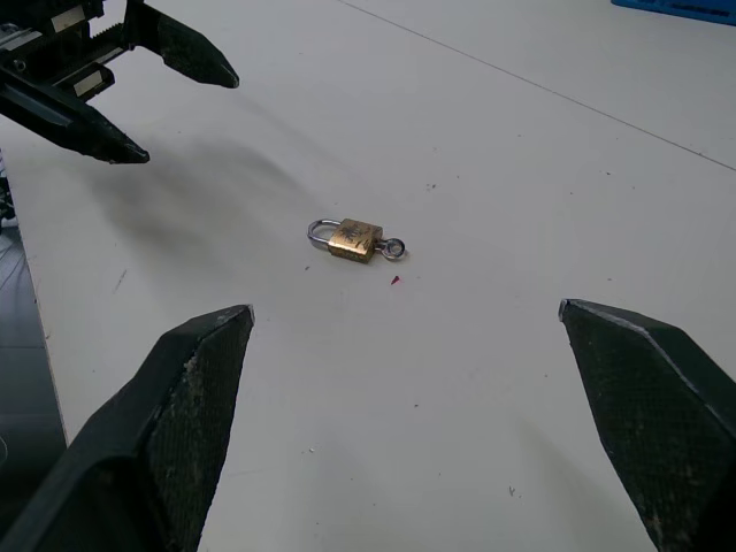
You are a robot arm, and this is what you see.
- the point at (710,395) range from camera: 6.1 centimetres
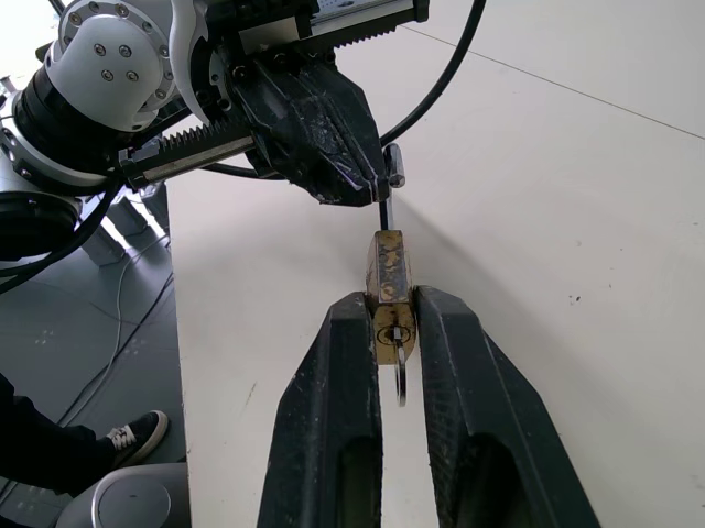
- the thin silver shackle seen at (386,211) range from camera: 11.3 centimetres
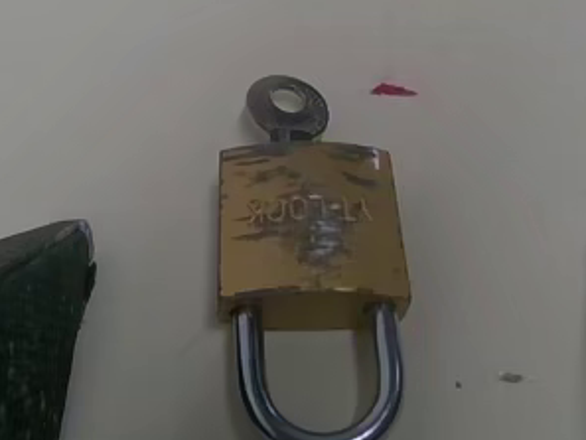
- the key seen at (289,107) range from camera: 12.1 centimetres
